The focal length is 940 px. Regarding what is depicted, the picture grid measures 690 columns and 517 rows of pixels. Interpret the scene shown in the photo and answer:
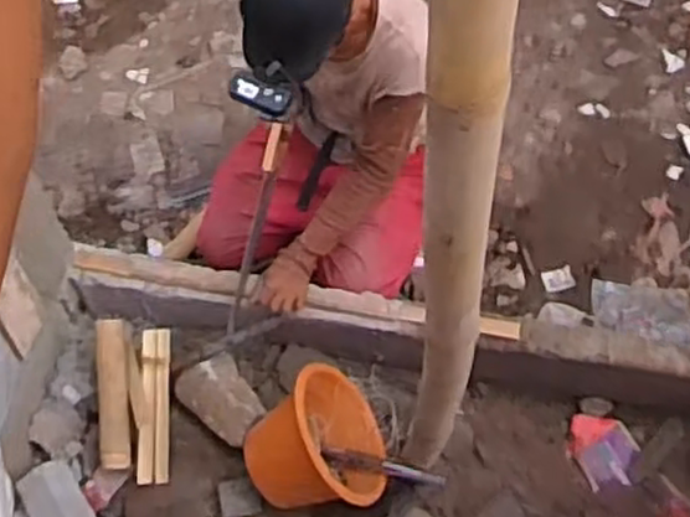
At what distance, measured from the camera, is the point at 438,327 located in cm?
104.7

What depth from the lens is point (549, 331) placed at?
172.6 centimetres

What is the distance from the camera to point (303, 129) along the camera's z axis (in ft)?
6.308

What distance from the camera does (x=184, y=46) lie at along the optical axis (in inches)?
100.66

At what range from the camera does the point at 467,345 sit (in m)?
1.112

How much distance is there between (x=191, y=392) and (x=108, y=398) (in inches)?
6.10

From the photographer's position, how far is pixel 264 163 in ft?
5.872

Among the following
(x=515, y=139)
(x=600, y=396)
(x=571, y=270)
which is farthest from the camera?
(x=515, y=139)

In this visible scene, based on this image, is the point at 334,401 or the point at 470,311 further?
the point at 334,401

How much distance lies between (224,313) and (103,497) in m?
0.403

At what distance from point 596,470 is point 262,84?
919 millimetres

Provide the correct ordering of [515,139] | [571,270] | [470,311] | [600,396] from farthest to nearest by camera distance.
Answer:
[515,139] → [571,270] → [600,396] → [470,311]

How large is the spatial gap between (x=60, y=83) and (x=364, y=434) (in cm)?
134.3

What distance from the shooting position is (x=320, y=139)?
1926mm

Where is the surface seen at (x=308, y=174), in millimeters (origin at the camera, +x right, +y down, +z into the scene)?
(-77, -175, 1934)

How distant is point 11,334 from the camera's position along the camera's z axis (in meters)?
1.628

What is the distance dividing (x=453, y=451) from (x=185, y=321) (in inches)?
22.60

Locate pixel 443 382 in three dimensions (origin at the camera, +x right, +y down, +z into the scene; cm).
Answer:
(12.4, 15.7, 120.3)

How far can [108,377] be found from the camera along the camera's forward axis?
173.5cm

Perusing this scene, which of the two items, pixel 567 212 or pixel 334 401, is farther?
pixel 567 212

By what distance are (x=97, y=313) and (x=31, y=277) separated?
0.213 metres

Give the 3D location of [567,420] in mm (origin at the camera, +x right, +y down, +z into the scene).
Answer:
(415, 303, 1783)
